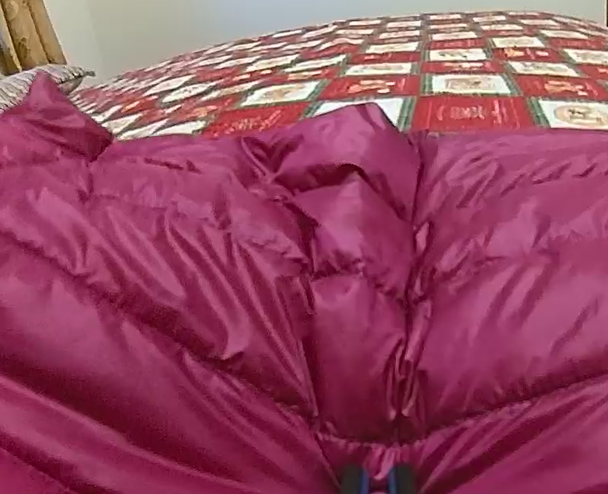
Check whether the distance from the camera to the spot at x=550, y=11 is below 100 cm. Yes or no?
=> No.
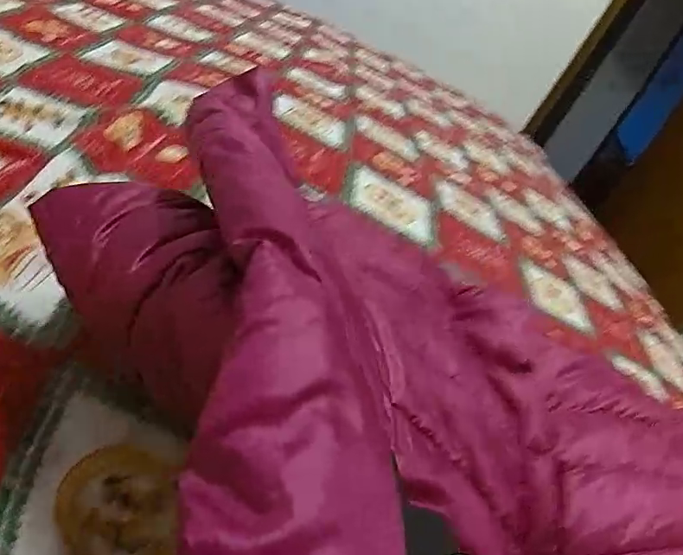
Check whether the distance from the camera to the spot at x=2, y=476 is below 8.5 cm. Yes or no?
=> No.
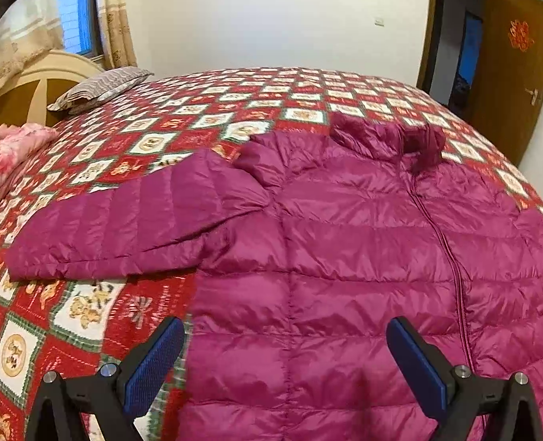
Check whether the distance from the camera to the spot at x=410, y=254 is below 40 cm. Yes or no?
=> Yes.
